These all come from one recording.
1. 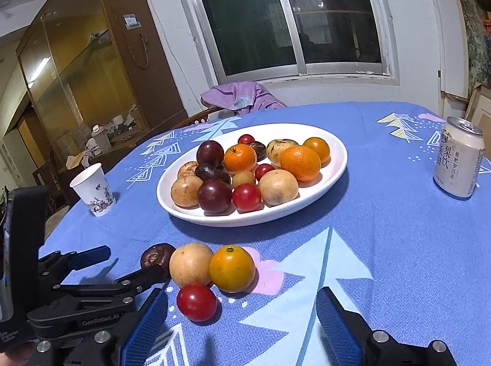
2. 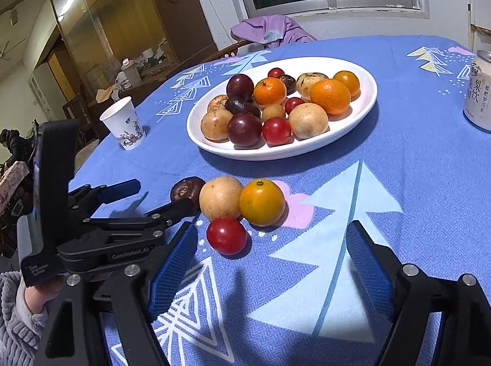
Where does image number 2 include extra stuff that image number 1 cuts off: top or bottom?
bottom
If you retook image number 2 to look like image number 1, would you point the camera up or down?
up
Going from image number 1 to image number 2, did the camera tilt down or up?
down
